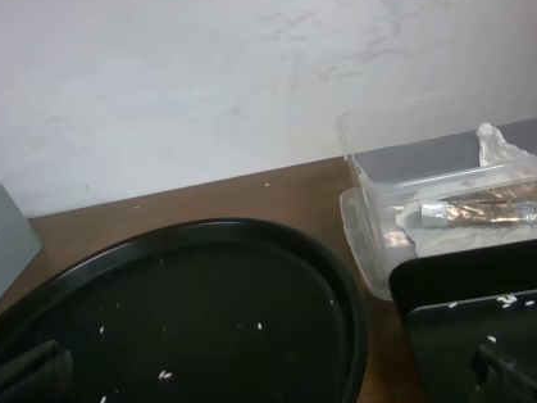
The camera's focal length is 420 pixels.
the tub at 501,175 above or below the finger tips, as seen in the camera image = above
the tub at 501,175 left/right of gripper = right
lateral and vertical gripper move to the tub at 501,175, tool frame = right: 15.7 cm and down: 2.2 cm
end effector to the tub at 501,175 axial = 19.3 cm
